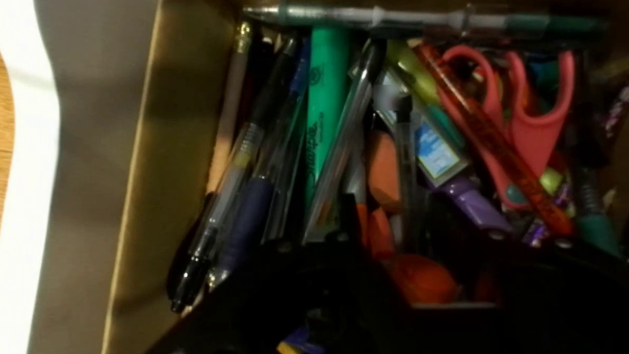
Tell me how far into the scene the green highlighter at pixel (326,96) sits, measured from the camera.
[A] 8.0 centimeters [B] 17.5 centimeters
[B]
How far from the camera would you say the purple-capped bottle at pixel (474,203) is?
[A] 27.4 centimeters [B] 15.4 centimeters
[B]
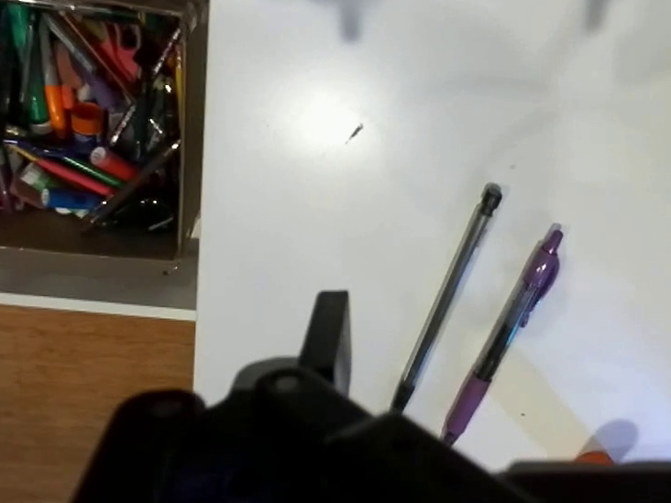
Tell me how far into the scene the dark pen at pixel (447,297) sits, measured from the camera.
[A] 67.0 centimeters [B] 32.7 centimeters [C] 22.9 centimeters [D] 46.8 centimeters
[B]
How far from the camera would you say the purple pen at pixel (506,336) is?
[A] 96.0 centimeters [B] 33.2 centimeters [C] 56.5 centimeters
[B]
